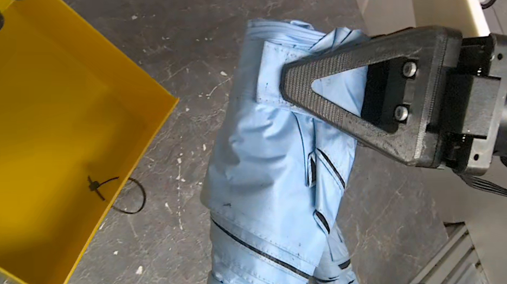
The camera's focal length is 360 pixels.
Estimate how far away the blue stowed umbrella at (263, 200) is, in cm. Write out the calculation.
Real size ≈ 7.7 cm
Endpoints: (202, 202), (341, 198)
Size in pixels = √((341 − 202)² + (202 − 198)²) = 139 px
Distance from the camera = focal length × real size / size in pixels = 360 × 7.7 / 139 = 19.9 cm
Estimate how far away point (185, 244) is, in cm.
37.7
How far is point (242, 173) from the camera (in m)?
0.19
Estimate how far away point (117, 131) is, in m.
0.36
